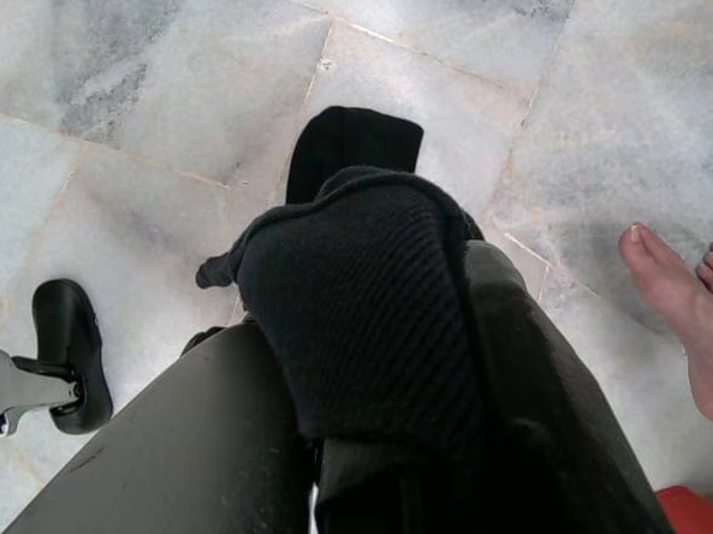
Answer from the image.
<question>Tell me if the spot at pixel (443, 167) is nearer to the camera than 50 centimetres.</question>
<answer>No</answer>
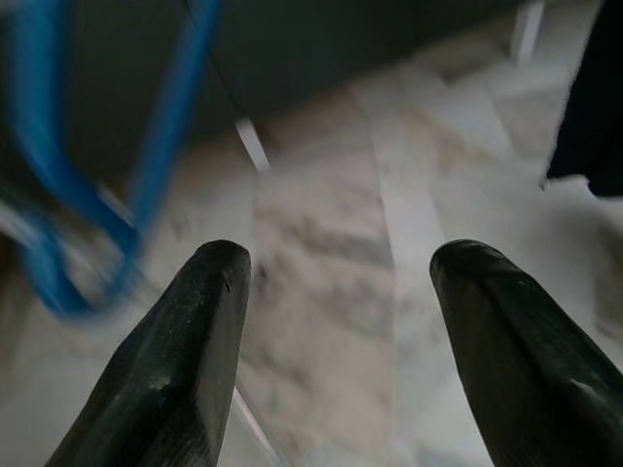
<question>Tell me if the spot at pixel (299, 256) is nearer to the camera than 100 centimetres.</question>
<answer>Yes</answer>
